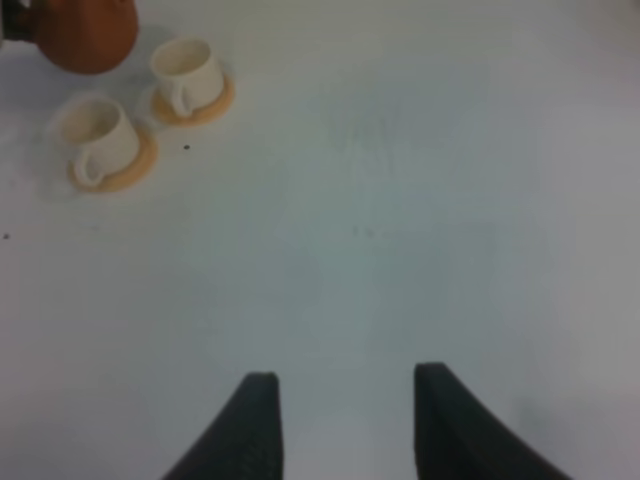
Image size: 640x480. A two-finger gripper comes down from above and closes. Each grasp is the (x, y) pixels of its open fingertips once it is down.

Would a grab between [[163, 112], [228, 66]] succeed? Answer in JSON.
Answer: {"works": true}

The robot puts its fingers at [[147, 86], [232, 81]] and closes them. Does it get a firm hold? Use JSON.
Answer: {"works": true}

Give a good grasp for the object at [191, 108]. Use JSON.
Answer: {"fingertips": [[148, 96], [233, 72]]}

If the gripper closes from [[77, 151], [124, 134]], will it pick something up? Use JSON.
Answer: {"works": false, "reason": "too_narrow"}

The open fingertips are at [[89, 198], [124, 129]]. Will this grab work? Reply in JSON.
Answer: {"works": false, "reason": "finger_hits_object"}

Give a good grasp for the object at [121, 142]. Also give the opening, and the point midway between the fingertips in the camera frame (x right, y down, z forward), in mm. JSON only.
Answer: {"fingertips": [[56, 164], [145, 127]], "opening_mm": 81, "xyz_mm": [-188, -86, 529]}

